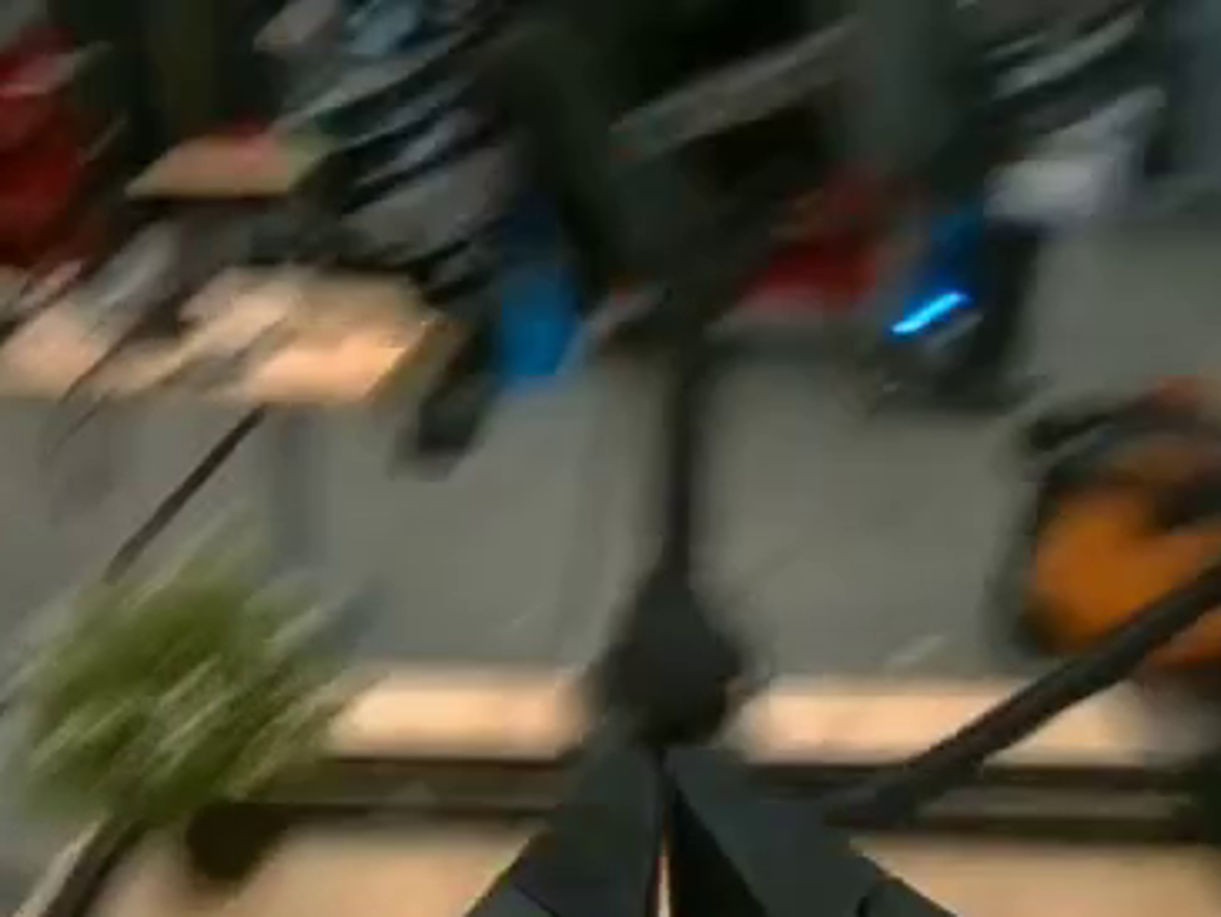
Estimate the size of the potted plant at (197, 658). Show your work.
Physical size ≈ 16.8 cm
Opposite edges: (125, 822), (243, 556)
Apparent size = √((243 − 125)² + (822 − 556)²) = 291 px
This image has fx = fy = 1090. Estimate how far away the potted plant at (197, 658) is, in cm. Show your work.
Depth = focal length × physical size / apparent size = 1090 × 16.8 / 291 = 62.9 cm
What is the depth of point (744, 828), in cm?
8.3
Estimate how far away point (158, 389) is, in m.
1.837
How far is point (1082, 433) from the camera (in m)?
2.450
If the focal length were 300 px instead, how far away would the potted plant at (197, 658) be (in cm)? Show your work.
Depth = focal length × physical size / apparent size = 300 × 16.8 / 291 = 17.3 cm
